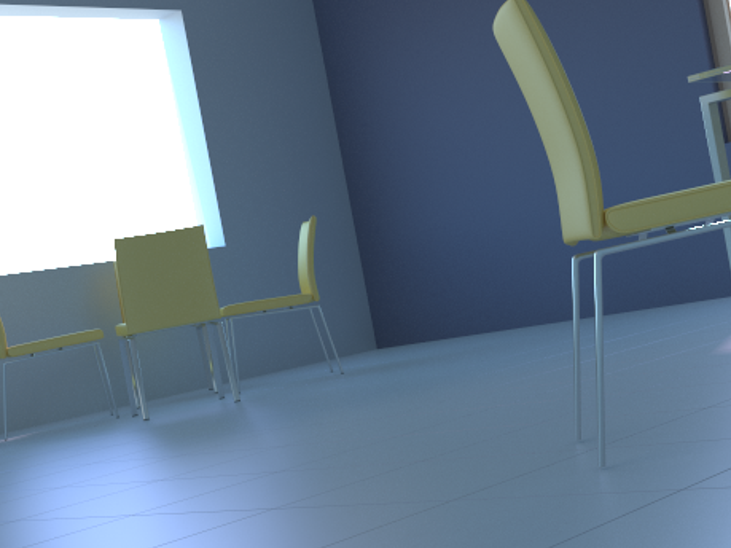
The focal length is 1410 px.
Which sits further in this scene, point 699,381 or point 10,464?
point 10,464

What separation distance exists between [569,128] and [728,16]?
15.7ft

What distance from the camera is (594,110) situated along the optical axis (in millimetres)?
7002

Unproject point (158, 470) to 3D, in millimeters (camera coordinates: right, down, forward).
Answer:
(-477, 456, 3302)

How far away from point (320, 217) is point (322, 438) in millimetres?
4828

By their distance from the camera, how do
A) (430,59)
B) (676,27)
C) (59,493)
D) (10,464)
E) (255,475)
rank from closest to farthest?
(255,475), (59,493), (10,464), (676,27), (430,59)

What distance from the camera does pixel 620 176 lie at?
694cm

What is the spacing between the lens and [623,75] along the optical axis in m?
6.86

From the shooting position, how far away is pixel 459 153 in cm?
765

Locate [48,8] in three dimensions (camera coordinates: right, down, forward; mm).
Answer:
(-1541, -1294, 7079)

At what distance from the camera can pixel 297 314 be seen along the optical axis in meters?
7.86

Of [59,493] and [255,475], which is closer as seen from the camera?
[255,475]

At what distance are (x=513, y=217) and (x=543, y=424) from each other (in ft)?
15.6

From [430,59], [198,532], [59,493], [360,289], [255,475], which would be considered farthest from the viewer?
[360,289]

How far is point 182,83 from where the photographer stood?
302 inches

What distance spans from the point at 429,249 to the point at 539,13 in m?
1.48

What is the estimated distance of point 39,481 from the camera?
361 centimetres

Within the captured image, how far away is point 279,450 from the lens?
325cm

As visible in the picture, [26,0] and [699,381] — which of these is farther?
[26,0]

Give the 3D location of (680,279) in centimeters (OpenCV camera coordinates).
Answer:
(153, 3, 676)

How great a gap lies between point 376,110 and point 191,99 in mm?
1065

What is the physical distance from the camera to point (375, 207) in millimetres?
8132

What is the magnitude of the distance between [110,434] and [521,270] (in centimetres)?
304
